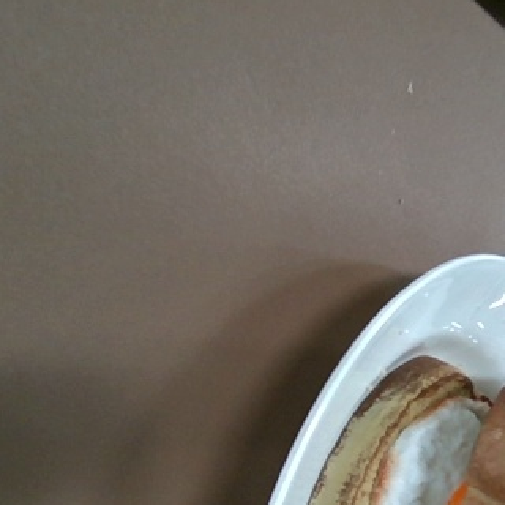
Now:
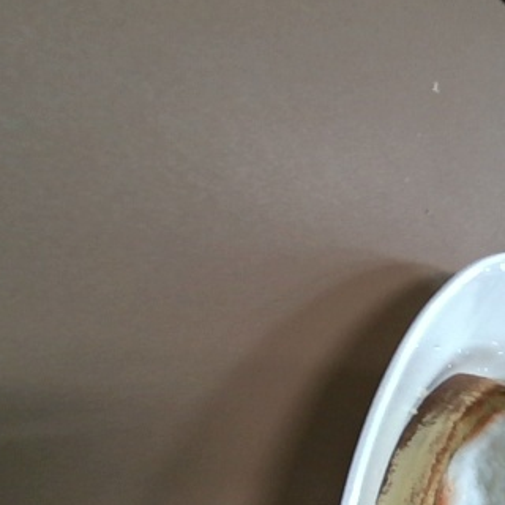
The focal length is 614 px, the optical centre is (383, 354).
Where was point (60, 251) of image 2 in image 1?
[67, 236]
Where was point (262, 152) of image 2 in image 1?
[244, 149]
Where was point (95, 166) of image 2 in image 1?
[97, 164]
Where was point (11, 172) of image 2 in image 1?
[28, 170]
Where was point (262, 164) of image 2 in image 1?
[244, 161]
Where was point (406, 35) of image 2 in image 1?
[382, 41]
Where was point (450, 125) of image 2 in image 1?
[424, 122]
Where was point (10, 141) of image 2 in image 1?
[26, 143]
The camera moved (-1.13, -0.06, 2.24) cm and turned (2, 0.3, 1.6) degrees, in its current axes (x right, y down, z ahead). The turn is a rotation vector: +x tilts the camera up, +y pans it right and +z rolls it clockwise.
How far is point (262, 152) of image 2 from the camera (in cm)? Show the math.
Same point in image 1: (244, 149)
Lens distortion: small
Corrected for the turn = (244, 149) rotated by (-2, -0.3, -1.6) degrees = (237, 176)
Shift in x = 237 - 262 = -25 px
Pixels from centre = 237 - 383 = -146 px
Depth = (focal length × move right - pixels from centre × move ahead) / shift = (614 × (-1.13) - (-146) × 2.24) / (-25) = (-693.82 - (-327.04)) / (-25) = -366.78 / (-25) = 14.7 cm
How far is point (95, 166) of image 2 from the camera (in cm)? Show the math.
Same point in image 1: (97, 164)
Lens distortion: small
Corrected for the turn = (97, 164) rotated by (-2, -0.3, -1.6) degrees = (91, 195)
Shift in y = 195 - 166 = 29 px
Pixels from centre = 195 - 354 = -159 px
Depth = (focal length × move down - pixels from centre × move ahead) / shift = (614 × (-0.06) - (-159) × 2.24) / 29 = (-36.84 - (-356.16)) / 29 = 319.32 / 29 = 11.0 cm
